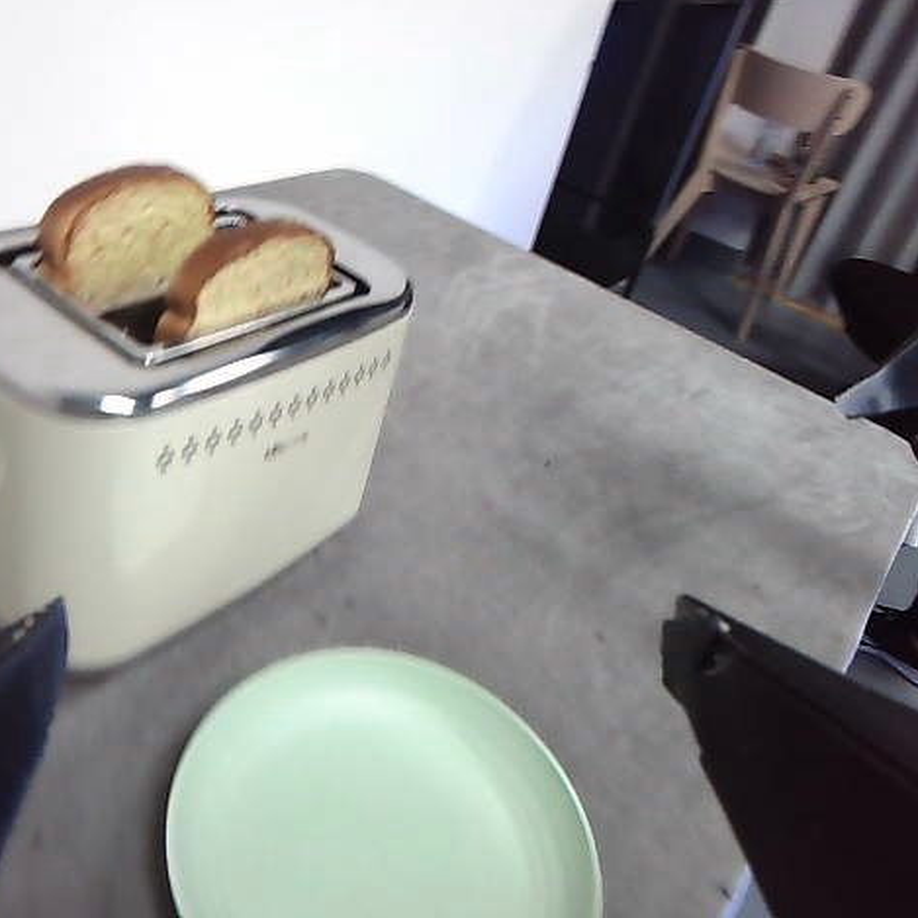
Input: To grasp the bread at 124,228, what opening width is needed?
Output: 0.062 meters
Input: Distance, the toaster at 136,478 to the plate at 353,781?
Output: 0.188 meters
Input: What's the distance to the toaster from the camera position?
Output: 0.387 meters
